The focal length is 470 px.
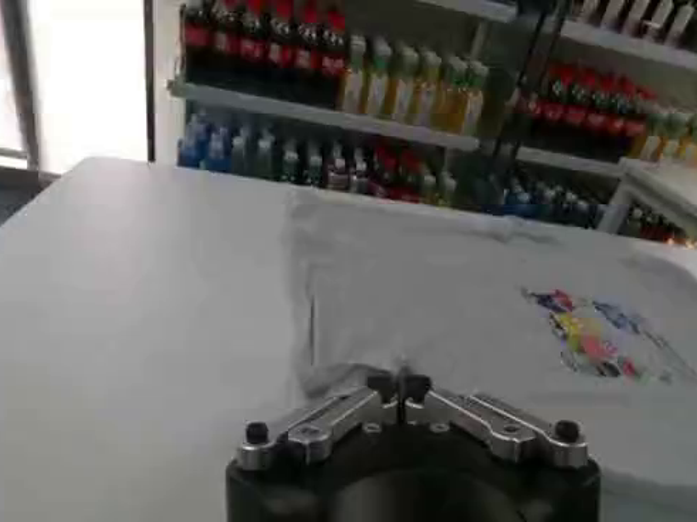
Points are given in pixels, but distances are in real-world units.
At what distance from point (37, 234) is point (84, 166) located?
169 mm

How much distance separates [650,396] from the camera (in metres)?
0.407

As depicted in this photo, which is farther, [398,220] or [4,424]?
[398,220]

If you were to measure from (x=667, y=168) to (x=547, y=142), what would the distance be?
354 mm

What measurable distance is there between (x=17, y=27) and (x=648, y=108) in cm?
214.7

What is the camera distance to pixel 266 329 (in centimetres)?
39.3

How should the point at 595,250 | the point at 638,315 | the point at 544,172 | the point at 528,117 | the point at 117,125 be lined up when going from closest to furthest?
the point at 638,315 → the point at 595,250 → the point at 528,117 → the point at 544,172 → the point at 117,125

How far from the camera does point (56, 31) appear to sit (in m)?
1.736

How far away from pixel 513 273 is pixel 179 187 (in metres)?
0.423

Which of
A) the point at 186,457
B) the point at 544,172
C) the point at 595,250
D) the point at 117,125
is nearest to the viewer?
the point at 186,457

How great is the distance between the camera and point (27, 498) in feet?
0.806

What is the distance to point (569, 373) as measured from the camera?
413 millimetres

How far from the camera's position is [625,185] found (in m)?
1.324

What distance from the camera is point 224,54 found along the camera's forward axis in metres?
1.250

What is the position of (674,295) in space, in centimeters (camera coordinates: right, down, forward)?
(43.1, 4.6, 59.5)

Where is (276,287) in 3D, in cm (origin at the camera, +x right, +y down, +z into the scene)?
(-6.8, 2.5, 44.7)

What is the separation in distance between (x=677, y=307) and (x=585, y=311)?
0.159m

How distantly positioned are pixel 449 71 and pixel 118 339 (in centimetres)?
123.9

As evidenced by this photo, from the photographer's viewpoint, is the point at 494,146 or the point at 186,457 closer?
the point at 186,457

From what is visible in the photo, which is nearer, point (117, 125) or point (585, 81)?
point (585, 81)

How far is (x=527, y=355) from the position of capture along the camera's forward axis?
42.5 centimetres

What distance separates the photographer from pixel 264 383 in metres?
0.342

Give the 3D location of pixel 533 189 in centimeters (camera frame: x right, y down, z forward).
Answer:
(62.9, -24.4, 157.0)
